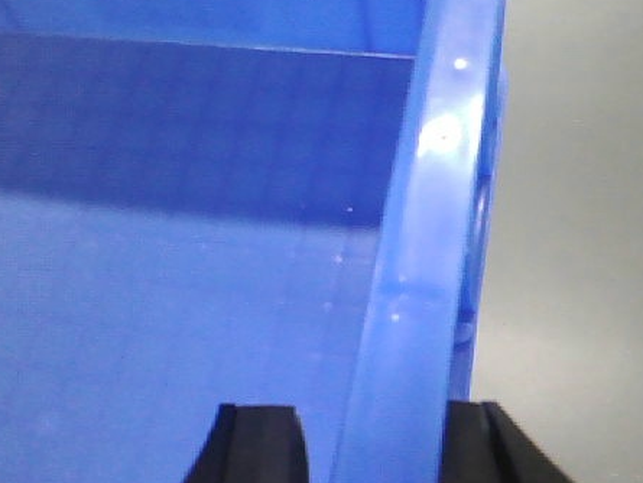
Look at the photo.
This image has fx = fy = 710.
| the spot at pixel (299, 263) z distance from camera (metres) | 0.306 |
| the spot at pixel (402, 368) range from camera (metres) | 0.113 |
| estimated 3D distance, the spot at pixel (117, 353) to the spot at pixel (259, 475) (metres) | 0.215 |
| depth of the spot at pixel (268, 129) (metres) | 0.342 |
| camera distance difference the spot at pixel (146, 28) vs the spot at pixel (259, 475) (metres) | 0.273 |
